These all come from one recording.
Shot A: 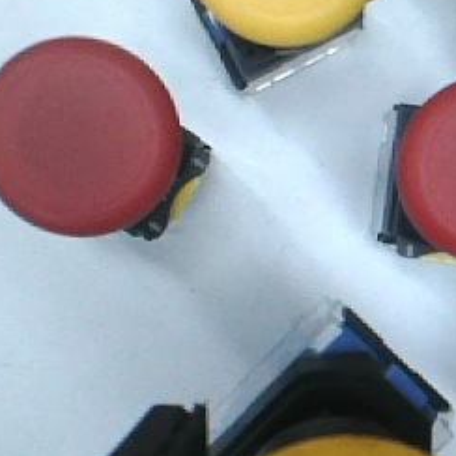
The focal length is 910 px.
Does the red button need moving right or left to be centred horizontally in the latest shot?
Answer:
right
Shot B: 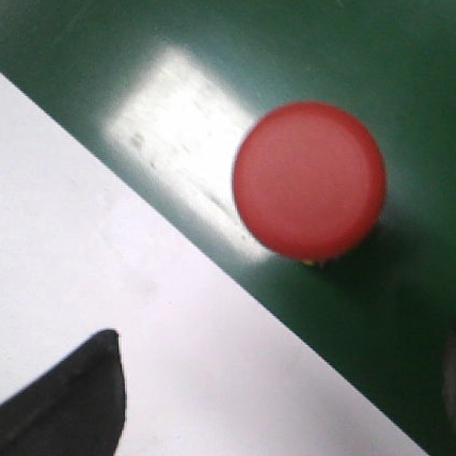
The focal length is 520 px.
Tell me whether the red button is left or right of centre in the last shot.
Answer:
right
